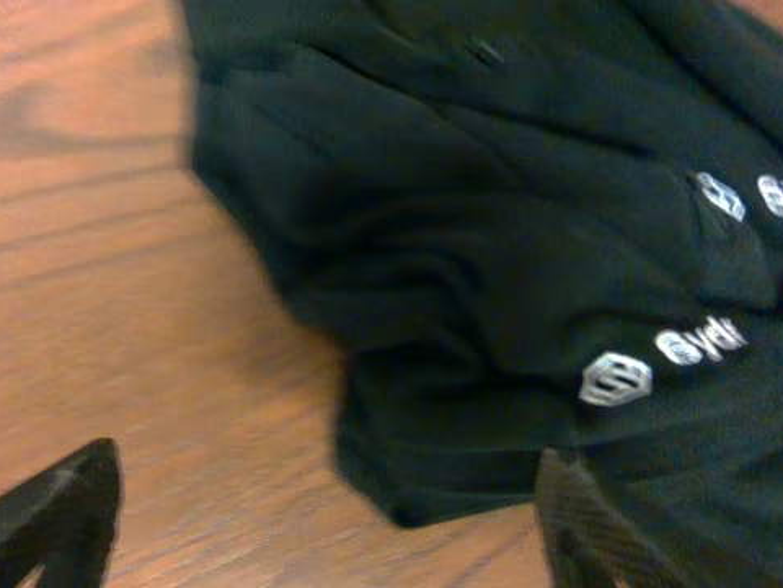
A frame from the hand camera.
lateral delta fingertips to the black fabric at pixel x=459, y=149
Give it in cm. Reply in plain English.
Looks like 4.6 cm right.
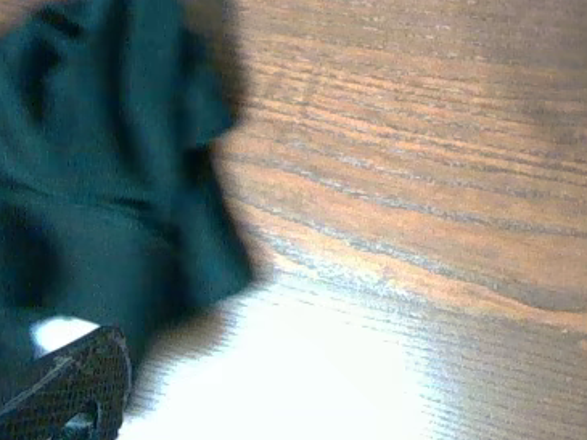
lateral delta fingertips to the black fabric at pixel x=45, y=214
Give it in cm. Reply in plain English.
Looks like 19.4 cm left.
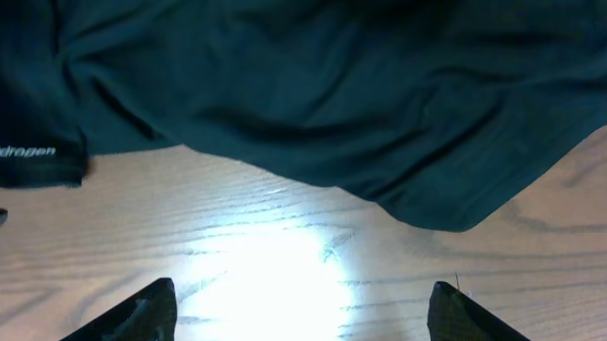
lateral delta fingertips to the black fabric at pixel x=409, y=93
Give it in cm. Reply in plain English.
Looks like 8.3 cm right.
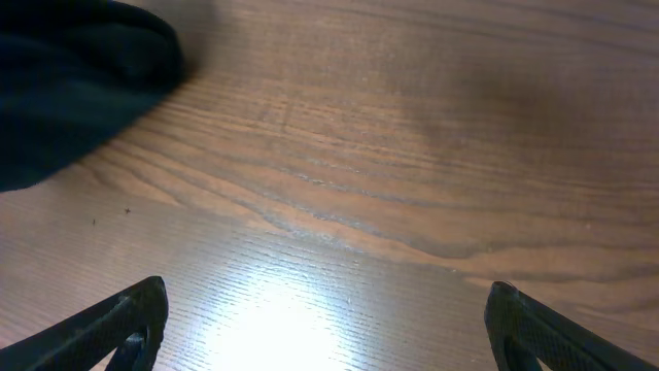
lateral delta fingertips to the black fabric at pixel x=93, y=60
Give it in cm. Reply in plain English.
Looks like 21.3 cm left.
